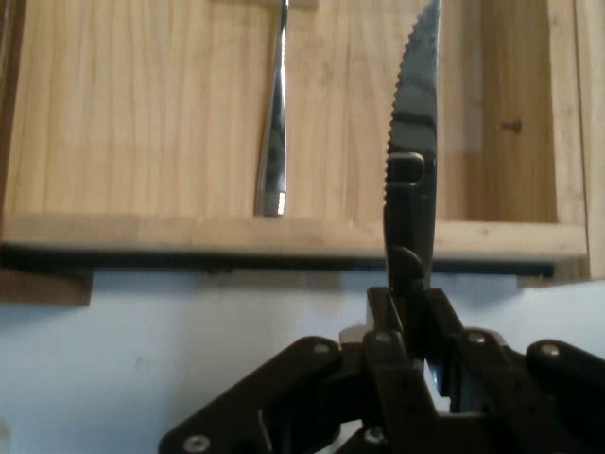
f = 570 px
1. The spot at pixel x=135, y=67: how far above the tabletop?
about 3.5 centimetres
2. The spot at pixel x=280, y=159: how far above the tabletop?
about 3.5 centimetres
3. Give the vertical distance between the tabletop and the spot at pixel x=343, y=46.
about 3.4 centimetres
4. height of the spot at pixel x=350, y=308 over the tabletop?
about 0.0 centimetres
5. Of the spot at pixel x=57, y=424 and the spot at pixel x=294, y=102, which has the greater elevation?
the spot at pixel x=294, y=102
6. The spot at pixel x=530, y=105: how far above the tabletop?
about 9.3 centimetres
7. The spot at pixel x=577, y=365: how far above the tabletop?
about 27.0 centimetres
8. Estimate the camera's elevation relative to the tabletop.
about 40.5 centimetres
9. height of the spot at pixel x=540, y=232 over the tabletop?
about 11.8 centimetres
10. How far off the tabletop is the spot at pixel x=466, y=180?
about 3.1 centimetres
